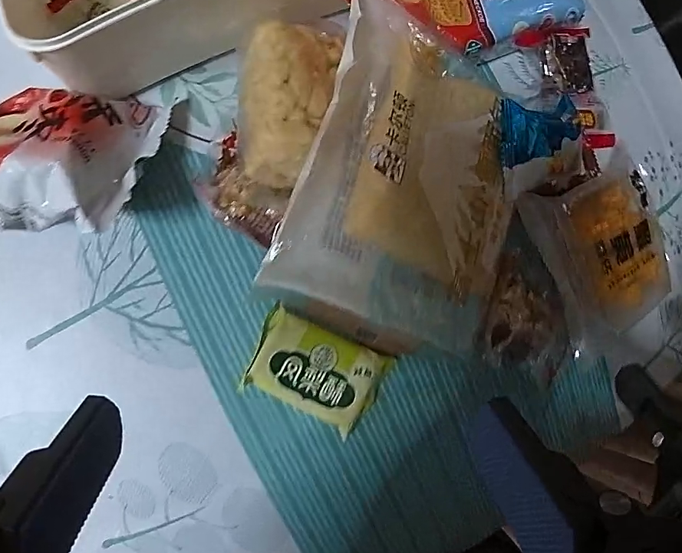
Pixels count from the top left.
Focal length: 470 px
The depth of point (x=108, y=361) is 219 mm.
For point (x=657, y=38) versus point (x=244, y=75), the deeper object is point (x=657, y=38).
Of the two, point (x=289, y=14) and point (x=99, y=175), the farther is point (x=289, y=14).
